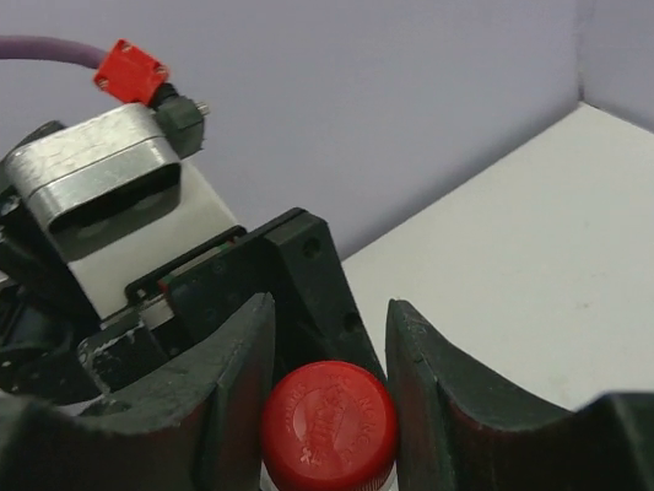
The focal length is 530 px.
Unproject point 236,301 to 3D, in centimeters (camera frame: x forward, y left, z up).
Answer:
(19.5, 3.3, -2.0)

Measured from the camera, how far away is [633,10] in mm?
679

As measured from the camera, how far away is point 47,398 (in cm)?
29.3

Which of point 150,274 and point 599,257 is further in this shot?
point 599,257

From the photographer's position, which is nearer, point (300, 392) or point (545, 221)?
point (300, 392)

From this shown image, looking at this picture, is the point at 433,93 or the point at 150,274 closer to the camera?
the point at 150,274

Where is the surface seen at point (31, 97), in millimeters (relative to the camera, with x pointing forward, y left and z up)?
(540, 298, 149)

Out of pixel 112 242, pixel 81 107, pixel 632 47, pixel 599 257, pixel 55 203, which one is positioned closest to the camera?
pixel 55 203

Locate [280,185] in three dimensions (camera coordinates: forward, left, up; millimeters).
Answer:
(718, 62, 80)

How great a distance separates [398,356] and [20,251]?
187 mm

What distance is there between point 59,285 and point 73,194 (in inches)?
4.70

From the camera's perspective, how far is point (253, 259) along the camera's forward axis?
196 mm

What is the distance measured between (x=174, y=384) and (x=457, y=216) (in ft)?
2.44

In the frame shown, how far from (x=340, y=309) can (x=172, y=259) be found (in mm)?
64

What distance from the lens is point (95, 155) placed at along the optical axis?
0.15 metres

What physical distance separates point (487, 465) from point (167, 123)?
144 mm

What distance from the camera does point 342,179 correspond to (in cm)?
75.6

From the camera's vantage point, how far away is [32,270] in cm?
24.1

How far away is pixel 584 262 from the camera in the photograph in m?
0.66

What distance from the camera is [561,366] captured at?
58.1 cm

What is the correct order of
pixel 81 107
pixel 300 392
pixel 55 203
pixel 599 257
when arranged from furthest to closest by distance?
pixel 599 257 → pixel 81 107 → pixel 55 203 → pixel 300 392

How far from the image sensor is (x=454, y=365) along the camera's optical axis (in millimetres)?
95
